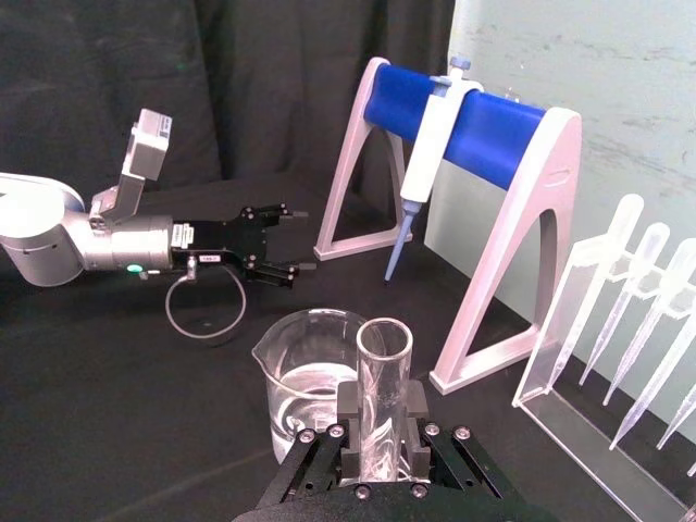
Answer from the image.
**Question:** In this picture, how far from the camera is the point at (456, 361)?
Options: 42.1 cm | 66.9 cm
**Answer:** 42.1 cm

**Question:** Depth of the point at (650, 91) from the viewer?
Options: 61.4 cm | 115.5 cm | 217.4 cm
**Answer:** 61.4 cm

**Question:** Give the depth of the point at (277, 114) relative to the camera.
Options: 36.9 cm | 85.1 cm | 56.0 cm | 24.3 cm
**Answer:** 85.1 cm

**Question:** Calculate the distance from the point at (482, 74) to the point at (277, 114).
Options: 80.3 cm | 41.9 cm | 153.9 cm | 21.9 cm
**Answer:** 41.9 cm

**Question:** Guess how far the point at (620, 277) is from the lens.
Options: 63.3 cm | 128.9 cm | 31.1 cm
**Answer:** 31.1 cm

